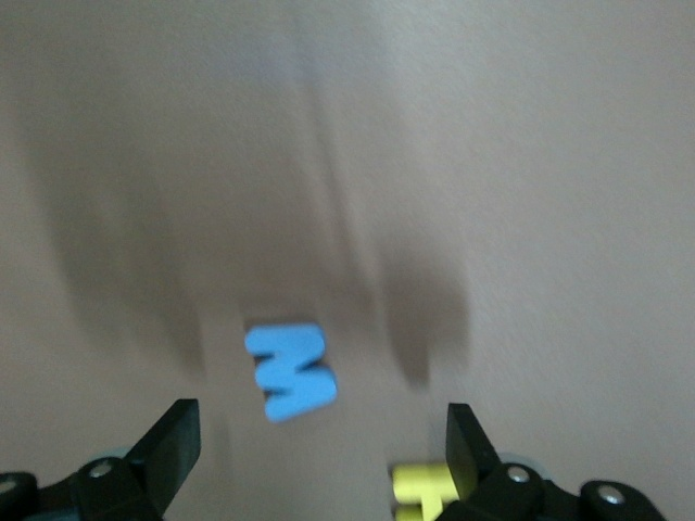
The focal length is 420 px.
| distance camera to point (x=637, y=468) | 17.4 cm |
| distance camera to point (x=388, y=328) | 16.9 cm |
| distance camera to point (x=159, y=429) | 12.6 cm |
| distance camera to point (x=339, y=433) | 17.8 cm |
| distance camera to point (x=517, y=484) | 10.1 cm |
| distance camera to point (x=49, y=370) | 17.9 cm |
